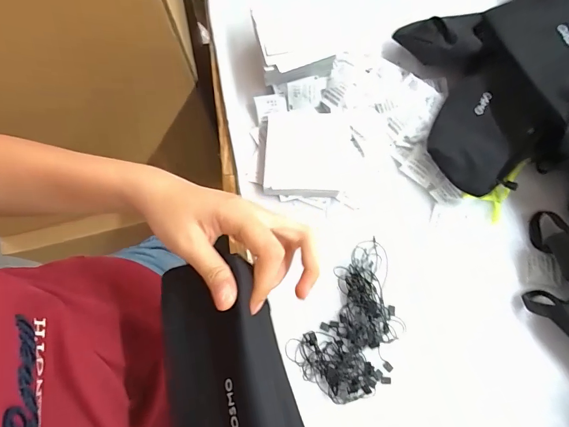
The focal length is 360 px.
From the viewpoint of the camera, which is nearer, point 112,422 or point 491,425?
point 112,422

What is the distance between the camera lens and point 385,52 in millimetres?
512

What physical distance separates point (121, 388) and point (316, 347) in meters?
0.18

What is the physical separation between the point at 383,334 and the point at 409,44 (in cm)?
36.8

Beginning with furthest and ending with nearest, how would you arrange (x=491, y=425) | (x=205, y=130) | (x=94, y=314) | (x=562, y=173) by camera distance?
(x=205, y=130)
(x=562, y=173)
(x=491, y=425)
(x=94, y=314)

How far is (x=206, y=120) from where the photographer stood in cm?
109.2

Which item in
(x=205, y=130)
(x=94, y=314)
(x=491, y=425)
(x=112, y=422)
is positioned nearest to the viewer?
(x=112, y=422)

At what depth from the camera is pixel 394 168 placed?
44.4 cm

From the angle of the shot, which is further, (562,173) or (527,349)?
(562,173)

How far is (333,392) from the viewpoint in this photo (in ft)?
1.17

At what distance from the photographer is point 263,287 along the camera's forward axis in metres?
0.23

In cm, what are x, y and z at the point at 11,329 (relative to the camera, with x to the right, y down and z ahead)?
(-16.5, 7.0, 21.5)

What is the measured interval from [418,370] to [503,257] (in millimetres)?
161

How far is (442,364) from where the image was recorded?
38.4 centimetres

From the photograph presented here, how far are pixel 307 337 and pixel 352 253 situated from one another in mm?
105

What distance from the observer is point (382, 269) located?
0.40 metres

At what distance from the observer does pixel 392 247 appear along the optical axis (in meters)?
0.42

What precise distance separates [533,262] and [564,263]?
3.2cm

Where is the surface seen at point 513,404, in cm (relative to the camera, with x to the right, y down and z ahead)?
(23.9, 19.9, 37.2)

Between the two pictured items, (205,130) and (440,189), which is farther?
(205,130)

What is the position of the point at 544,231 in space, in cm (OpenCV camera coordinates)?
(29.4, 2.0, 40.4)

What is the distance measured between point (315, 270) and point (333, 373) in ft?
0.53

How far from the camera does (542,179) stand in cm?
43.9
